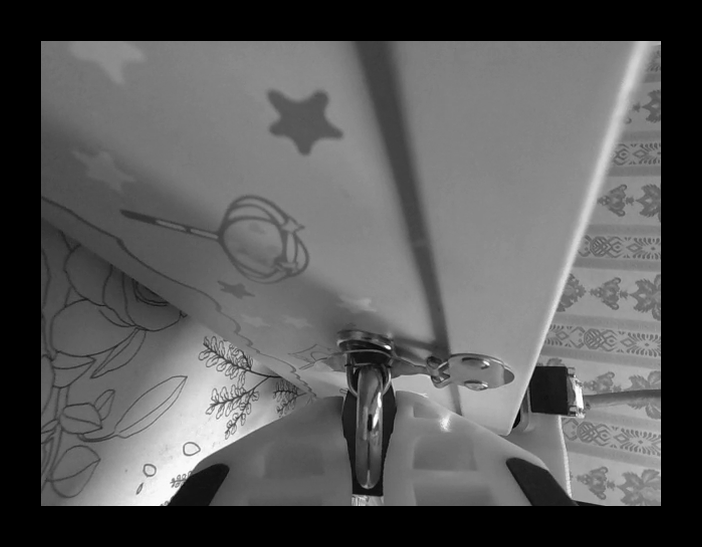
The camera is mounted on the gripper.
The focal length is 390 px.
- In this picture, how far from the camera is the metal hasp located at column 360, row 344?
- 0.083 m.
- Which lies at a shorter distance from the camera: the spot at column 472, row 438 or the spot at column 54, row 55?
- The spot at column 54, row 55.
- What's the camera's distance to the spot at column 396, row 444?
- 0.068 m.
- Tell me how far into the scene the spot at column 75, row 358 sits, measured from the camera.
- 0.074 m.
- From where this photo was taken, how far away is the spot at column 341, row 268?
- 0.064 m.
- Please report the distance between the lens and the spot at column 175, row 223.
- 0.061 m.
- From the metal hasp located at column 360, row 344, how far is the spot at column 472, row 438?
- 0.028 m.
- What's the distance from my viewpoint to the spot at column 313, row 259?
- 0.063 m.
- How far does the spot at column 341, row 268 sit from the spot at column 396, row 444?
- 0.033 m.
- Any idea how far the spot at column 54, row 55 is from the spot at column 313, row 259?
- 0.039 m.
